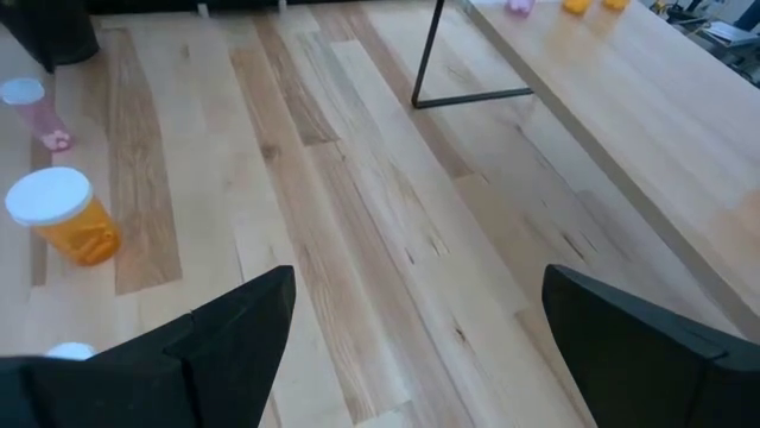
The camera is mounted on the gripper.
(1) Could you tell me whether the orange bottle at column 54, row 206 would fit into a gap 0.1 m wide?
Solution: Yes.
